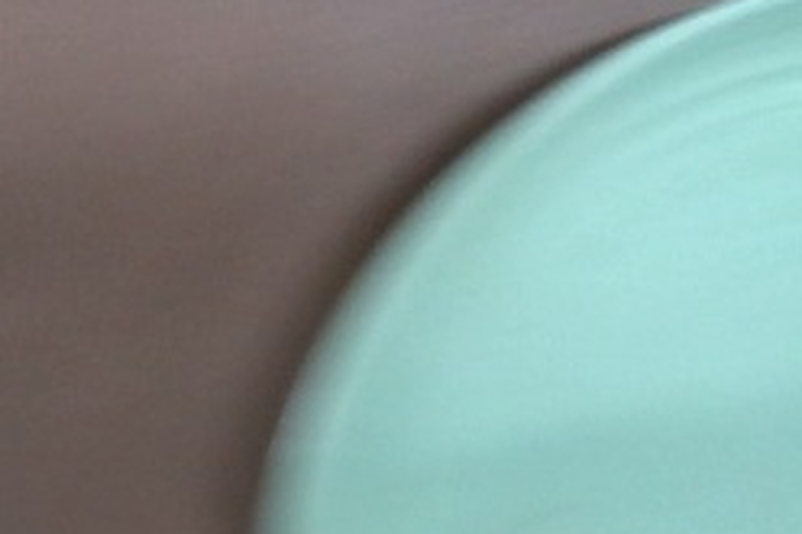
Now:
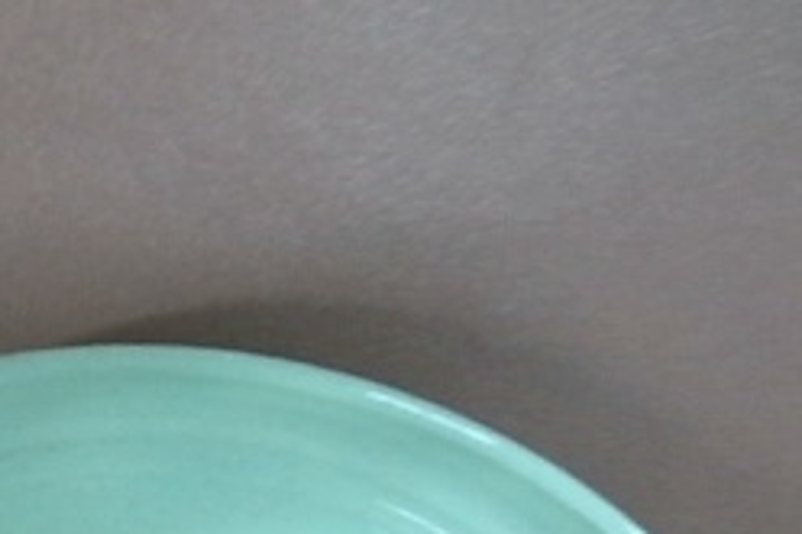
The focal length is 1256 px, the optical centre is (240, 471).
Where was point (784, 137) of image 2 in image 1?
out of view
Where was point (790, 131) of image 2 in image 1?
out of view
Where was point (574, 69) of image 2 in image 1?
out of view
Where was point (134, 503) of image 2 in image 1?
out of view
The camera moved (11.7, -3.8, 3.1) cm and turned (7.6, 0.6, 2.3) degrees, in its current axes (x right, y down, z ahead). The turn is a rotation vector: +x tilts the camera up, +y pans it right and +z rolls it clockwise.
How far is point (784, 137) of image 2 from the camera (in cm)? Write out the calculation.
Same point in image 1: out of view, so can't triangulate
Estimated depth ≈ 17.2 cm
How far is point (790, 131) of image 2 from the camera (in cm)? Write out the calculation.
Same point in image 1: out of view, so can't triangulate
Estimated depth ≈ 17.2 cm
